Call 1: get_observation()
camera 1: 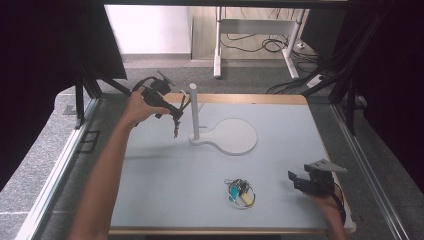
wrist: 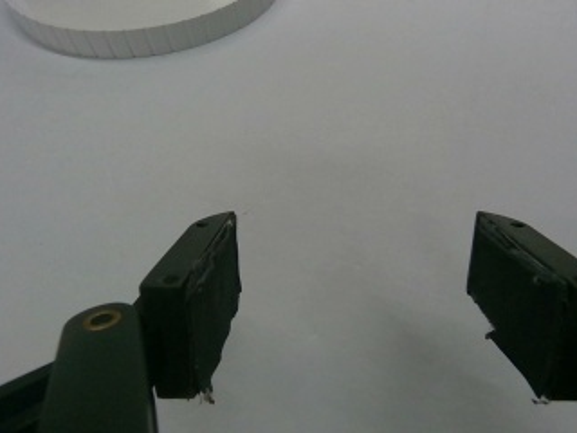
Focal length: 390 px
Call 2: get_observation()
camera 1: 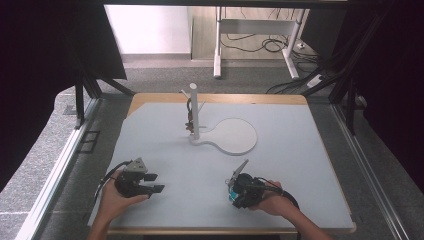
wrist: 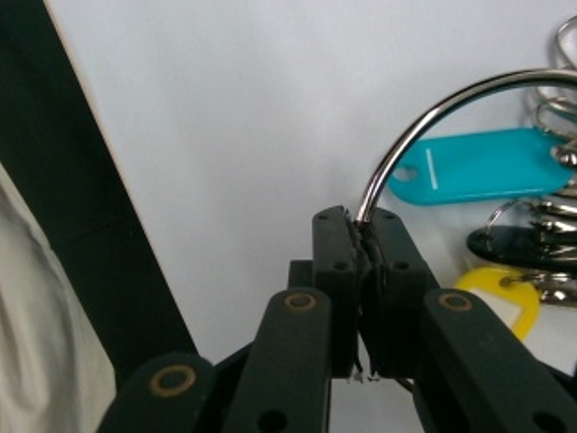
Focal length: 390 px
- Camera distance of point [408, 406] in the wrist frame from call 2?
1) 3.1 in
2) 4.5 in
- 2
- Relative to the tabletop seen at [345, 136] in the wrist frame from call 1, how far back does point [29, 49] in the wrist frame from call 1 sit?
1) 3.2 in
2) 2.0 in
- 2
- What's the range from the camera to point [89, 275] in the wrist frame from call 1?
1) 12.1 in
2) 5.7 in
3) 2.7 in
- 2
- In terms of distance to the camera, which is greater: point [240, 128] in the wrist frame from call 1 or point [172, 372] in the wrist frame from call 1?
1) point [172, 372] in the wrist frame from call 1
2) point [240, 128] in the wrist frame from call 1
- 2
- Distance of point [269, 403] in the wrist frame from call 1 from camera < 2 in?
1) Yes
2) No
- 2
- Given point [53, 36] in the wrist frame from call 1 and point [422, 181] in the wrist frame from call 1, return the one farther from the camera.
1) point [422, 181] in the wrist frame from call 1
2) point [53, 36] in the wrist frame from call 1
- 2
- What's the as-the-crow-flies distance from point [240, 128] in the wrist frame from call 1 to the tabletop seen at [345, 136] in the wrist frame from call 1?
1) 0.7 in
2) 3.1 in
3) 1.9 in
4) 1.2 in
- 3
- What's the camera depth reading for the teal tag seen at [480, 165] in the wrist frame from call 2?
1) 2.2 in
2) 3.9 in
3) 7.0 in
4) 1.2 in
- 2
